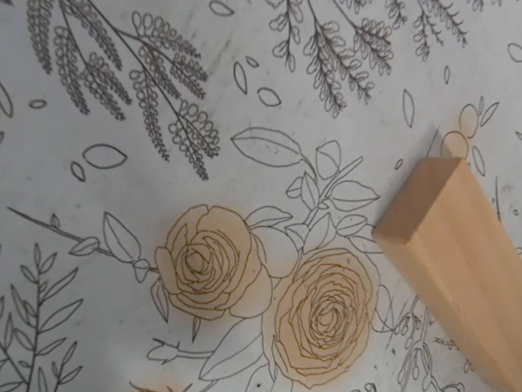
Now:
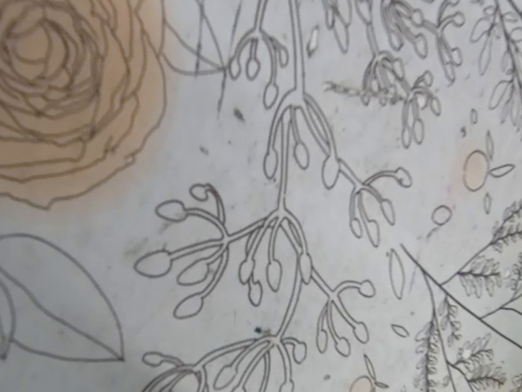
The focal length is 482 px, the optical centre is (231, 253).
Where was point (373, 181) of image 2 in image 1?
[445, 388]
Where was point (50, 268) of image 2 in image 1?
out of view
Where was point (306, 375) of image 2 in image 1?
out of view
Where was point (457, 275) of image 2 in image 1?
out of view
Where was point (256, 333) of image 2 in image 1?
out of view
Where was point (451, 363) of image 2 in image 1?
out of view
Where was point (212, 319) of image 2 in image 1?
out of view
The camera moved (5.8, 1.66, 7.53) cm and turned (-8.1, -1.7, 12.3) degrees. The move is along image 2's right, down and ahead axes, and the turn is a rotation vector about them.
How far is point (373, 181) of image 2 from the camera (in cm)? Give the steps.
In image 1: (445, 388)
Lens distortion: small, but non-square pixels can throw off triangulation
Depth: about 9.7 cm
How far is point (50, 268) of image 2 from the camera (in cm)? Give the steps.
In image 1: out of view, so can't triangulate
Depth: about 6.9 cm
